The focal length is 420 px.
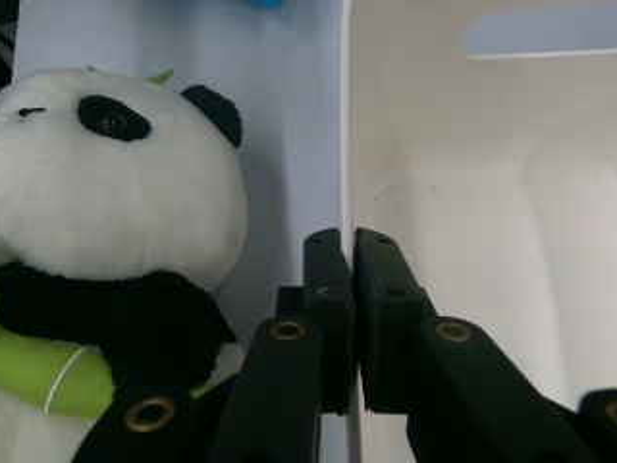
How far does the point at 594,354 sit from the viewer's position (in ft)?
0.70

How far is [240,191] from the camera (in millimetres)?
191

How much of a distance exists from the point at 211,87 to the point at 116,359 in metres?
0.20

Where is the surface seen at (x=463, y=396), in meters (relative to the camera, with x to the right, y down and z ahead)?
(0.021, 0.022, 0.056)

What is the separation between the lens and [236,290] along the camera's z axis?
0.784 feet

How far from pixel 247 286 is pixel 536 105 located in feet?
0.59

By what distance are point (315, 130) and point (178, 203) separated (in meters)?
0.13

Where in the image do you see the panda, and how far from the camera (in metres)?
(70, 251), 0.141 metres

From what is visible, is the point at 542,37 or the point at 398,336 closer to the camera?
the point at 398,336

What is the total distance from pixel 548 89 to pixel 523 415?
7.69 inches

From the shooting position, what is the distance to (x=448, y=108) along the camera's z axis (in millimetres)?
212

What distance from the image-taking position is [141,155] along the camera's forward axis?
0.16 metres

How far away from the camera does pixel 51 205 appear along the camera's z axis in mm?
137

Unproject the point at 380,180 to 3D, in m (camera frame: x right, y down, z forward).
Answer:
(0.041, -0.029, 0.238)

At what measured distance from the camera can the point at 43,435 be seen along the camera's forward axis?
12.4 cm

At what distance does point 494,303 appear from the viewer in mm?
222

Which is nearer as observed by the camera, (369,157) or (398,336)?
(398,336)
